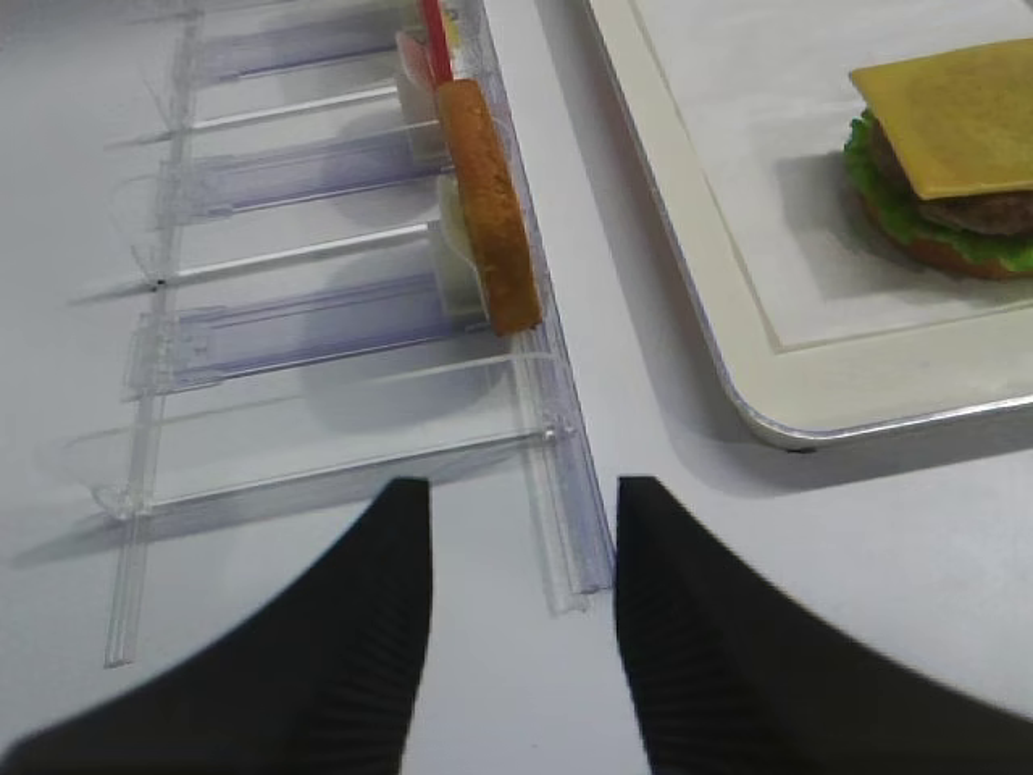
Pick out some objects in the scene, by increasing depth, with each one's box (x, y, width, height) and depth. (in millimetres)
bread slice: [437, 79, 105, 257], 263 mm
white tray: [588, 0, 445, 449], 310 mm
burger with cheese: [846, 40, 187, 239], 310 mm
bread slice: [862, 195, 171, 86], 326 mm
white paper sheet: [636, 0, 397, 349], 405 mm

